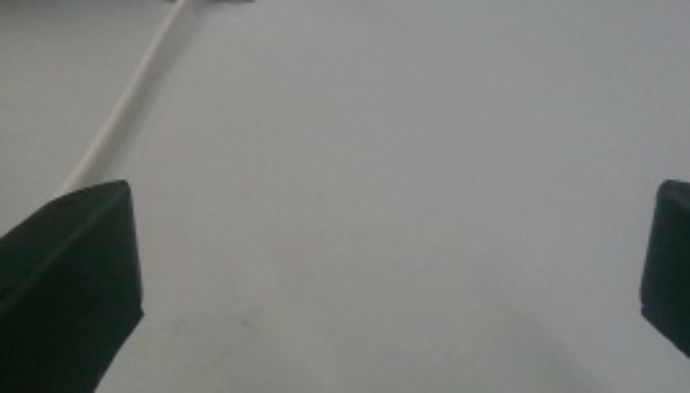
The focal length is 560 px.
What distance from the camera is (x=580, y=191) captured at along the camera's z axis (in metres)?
0.26

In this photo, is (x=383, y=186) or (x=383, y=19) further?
(x=383, y=19)

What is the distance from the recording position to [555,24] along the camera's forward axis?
37.2 centimetres

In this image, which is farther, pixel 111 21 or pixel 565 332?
pixel 111 21

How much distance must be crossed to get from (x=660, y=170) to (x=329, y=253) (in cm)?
16.7

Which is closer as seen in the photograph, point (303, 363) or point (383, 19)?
point (303, 363)

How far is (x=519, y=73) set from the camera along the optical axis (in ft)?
1.07

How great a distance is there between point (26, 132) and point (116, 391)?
15.4 cm

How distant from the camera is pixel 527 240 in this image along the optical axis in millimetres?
234

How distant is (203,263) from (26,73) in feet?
0.59

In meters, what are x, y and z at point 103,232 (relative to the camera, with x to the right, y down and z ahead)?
(-0.034, 0.005, 0.077)

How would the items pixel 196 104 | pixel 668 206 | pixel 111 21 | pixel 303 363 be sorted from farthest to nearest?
pixel 111 21, pixel 196 104, pixel 303 363, pixel 668 206

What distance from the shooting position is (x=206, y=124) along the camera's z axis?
279 mm

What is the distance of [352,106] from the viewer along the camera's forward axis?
0.971 ft

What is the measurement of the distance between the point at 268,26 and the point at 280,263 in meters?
0.20

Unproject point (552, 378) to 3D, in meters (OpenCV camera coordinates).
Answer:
(0.069, 0.060, 0.190)

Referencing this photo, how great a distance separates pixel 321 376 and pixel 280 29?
238 mm

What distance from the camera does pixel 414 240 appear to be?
0.757 feet

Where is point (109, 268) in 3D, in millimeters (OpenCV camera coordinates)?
(-33, 10, 78)

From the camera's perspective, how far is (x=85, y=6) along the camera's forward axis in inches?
14.45

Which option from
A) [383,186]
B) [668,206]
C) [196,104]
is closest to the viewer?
[668,206]

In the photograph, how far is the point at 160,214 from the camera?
23.4 centimetres

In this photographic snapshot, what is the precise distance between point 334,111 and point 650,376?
18.0 centimetres
